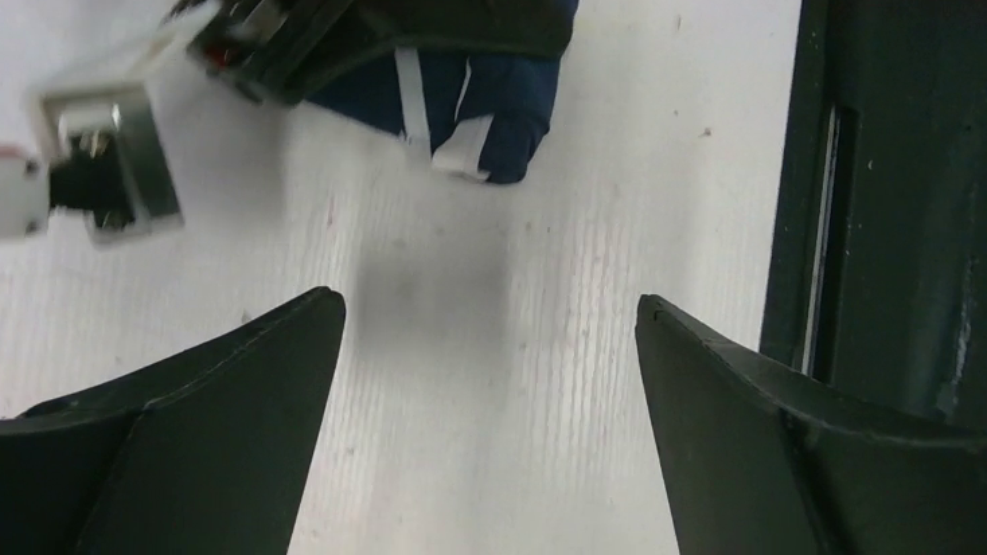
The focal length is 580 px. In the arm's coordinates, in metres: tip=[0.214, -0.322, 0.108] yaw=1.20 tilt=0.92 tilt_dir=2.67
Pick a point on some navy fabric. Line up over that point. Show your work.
Navy fabric: at (511, 88)
Where the gripper would land: (467, 285)
Gap right in the image ≈ 0.014 m
Gap up in the image ≈ 0.075 m
Image right, in the arm's axes = (cos(yaw), sin(yaw)) = (cos(1.20), sin(1.20)) = (0.362, 0.932)
Image up, in the arm's axes = (-sin(yaw), cos(yaw)) = (-0.932, 0.362)
Move = gap right × image right + gap up × image up = 0.014 × (0.362, 0.932) + 0.075 × (-0.932, 0.362) = (-0.065, 0.040) m
Goal = tip + move = (0.214, -0.322) + (-0.065, 0.040) = (0.149, -0.282) m
Distance to move = √((-0.065)² + 0.040²) = 0.076 m
Lined up before moving (within 0.02 m)? 0.076 ≥ 0.02, so no
